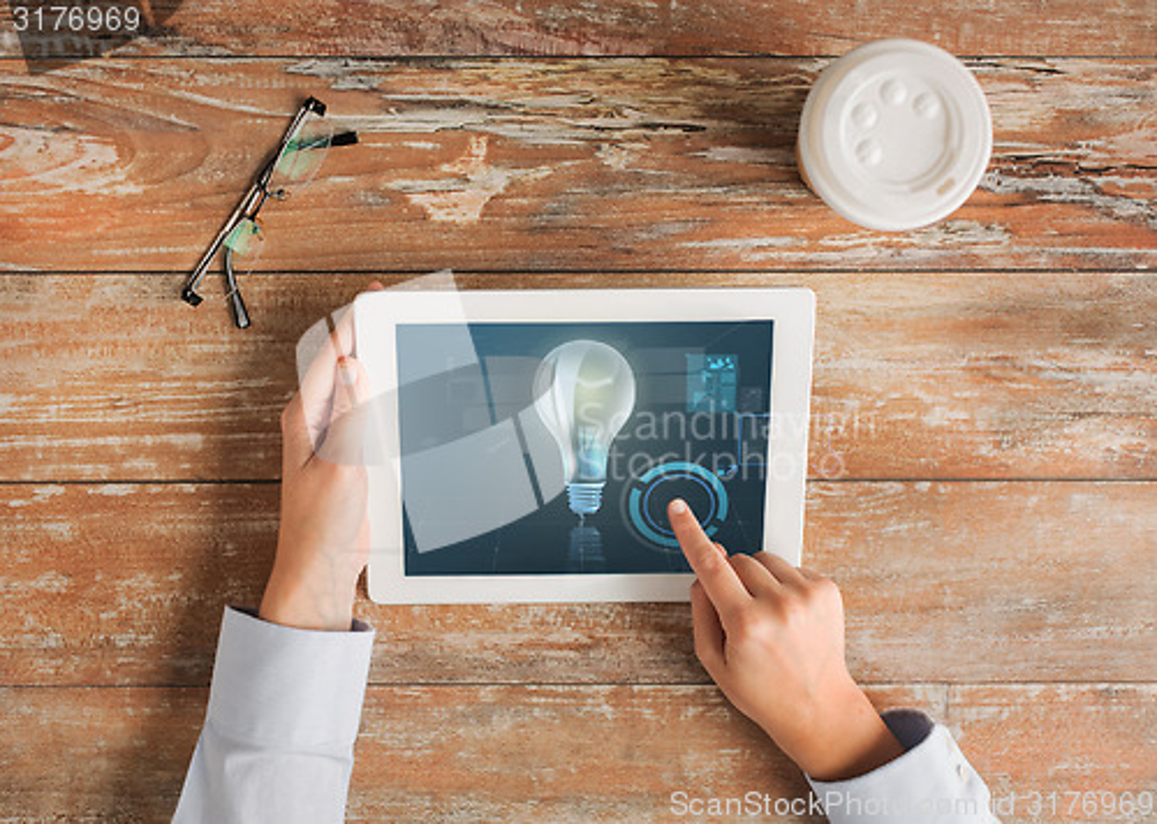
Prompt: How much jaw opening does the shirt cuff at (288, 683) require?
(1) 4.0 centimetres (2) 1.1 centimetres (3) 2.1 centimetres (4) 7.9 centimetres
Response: 4

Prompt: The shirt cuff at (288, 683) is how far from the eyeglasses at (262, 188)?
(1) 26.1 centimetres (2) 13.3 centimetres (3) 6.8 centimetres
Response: 1

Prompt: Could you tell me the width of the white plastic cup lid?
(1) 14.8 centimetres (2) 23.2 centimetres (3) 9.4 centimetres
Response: 3

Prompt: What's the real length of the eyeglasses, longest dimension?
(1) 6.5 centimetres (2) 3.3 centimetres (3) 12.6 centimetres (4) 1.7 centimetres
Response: 3

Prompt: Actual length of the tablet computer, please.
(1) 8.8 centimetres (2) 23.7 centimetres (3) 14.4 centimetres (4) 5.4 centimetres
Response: 2

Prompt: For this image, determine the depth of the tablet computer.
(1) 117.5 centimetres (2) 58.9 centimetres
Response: 2

